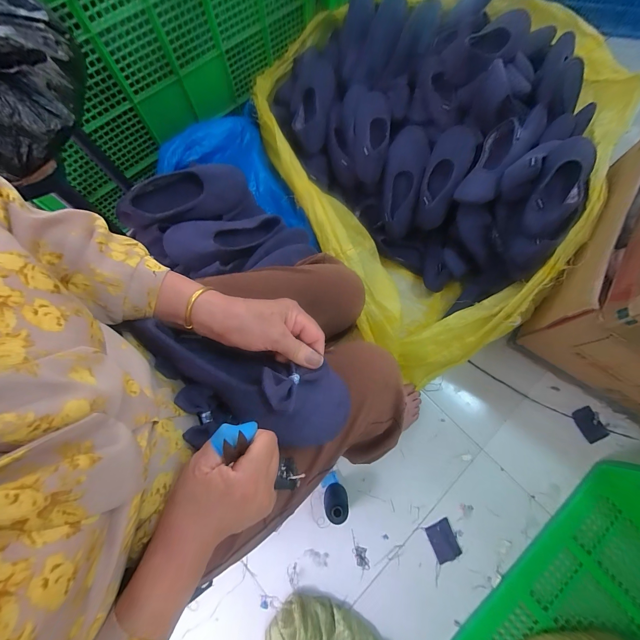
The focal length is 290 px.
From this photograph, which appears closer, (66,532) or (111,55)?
(66,532)

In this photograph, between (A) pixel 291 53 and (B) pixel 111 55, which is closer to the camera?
(B) pixel 111 55

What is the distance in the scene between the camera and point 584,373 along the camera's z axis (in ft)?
2.337

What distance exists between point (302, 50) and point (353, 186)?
1.704ft

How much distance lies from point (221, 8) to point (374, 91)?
436mm

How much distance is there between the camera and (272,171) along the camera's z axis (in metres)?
0.788

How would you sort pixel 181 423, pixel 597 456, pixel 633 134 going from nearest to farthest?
pixel 181 423 < pixel 597 456 < pixel 633 134

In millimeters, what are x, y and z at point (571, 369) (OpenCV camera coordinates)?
(638, 126, 735)

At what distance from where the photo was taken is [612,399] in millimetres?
741

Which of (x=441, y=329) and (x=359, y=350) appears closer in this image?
(x=359, y=350)

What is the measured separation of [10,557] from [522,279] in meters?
0.881

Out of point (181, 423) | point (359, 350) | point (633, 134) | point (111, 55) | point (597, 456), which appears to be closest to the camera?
point (181, 423)

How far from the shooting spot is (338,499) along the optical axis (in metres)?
0.641

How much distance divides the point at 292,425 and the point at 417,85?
3.250 feet

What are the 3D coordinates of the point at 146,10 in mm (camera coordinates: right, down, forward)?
(-377, -673, 628)

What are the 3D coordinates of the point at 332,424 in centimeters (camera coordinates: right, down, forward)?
(1.3, 10.8, 30.0)

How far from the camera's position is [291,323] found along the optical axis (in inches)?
11.89

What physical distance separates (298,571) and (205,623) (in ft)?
0.783

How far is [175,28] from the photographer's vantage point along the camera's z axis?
0.692m

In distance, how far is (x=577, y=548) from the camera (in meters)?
0.670

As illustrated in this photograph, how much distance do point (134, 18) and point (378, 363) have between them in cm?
89.9

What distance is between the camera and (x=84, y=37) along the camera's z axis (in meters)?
0.599

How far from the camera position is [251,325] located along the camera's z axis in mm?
285
